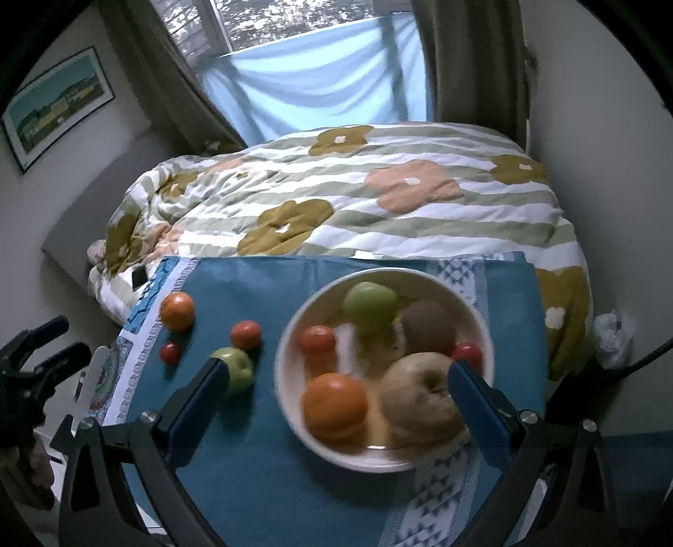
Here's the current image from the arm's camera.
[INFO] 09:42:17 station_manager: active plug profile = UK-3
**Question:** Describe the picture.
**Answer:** An open gripper is over a table with a blue cloth, a bowl of fruit and some loose fruit, with a bed and a window behind it.

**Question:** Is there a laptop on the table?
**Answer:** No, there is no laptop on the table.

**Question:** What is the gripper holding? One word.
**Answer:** Nothing

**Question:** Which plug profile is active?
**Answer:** The active plug profile is UK-3.

**Question:** How far away from the viewer does the bowl @ column 290, row 396 sit? (Unit: m) Leave out the unit.
**Answer:** 0.221

**Question:** I'd like the distance from the camera to the spot at column 226, row 246. (Unit: m) Leave out the unit.
**Answer:** 0.759

